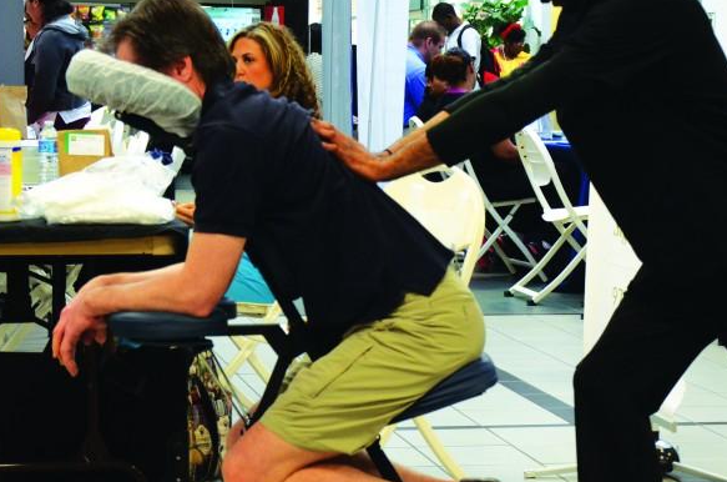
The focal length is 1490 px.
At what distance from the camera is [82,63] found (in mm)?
2935

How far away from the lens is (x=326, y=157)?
110 inches

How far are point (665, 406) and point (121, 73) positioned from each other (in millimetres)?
2135

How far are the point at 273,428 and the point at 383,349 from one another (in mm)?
254

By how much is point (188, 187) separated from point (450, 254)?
10.3m

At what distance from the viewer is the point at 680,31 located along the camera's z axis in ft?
9.20

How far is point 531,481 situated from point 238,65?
1570 millimetres

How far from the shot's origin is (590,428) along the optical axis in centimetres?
307

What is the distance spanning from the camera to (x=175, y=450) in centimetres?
384

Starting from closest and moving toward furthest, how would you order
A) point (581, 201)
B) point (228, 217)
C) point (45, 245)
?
point (228, 217) → point (45, 245) → point (581, 201)

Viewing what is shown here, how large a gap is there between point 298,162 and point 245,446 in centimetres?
55

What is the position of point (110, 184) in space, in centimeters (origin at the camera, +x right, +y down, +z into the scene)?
(-65, -14, 381)

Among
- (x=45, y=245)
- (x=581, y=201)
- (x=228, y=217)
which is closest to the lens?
(x=228, y=217)

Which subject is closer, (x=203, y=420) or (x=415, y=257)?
(x=415, y=257)

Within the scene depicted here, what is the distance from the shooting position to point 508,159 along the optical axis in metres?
8.63

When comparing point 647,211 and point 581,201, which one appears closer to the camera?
point 647,211

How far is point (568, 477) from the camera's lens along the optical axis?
175 inches

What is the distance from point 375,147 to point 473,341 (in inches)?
272

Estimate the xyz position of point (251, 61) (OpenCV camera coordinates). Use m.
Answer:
(-0.35, -0.55, 4.64)

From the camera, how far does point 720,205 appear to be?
2.85 m

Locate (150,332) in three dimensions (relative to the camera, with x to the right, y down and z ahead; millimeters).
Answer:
(-381, 164, 2665)

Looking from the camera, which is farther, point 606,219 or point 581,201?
point 581,201

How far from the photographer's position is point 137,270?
390cm
